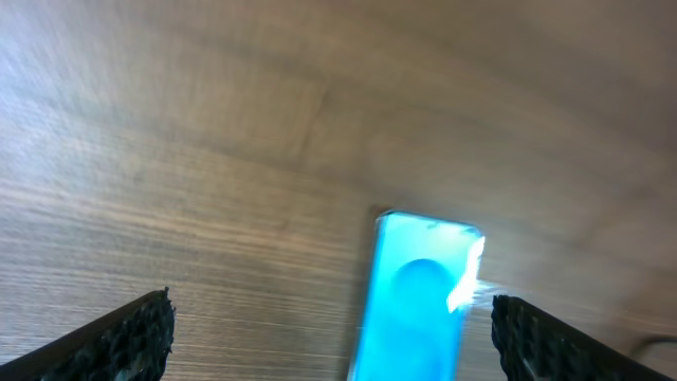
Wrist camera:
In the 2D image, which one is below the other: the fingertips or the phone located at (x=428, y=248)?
The fingertips.
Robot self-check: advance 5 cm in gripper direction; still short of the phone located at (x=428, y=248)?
Yes.
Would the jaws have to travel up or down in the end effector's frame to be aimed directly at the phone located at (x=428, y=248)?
Down.
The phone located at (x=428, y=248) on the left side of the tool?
No.
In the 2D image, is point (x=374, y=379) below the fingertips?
Yes.
